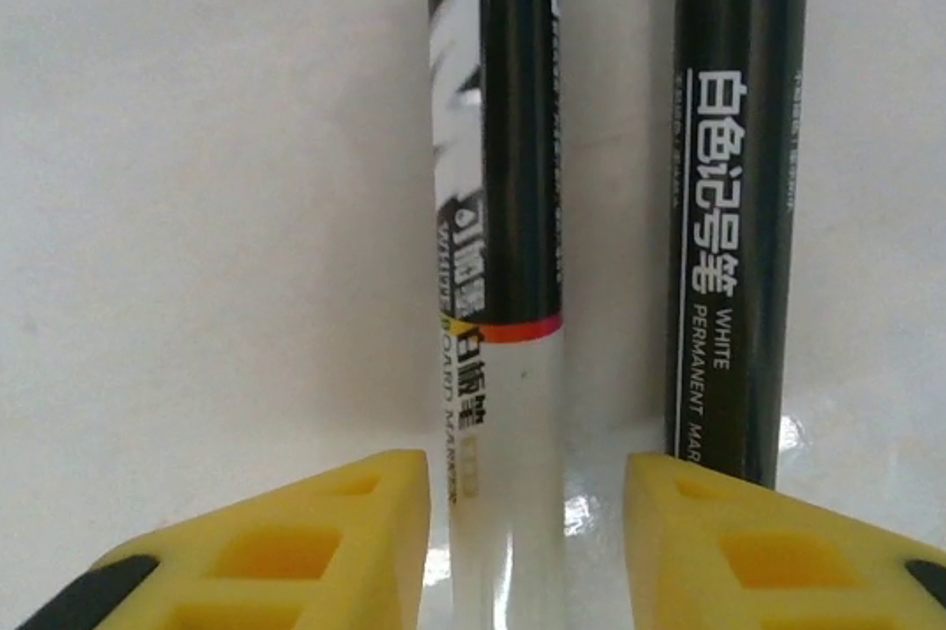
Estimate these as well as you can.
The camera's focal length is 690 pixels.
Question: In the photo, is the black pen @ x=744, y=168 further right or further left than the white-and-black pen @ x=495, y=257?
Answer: right

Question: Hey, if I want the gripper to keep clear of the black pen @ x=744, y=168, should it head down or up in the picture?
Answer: down

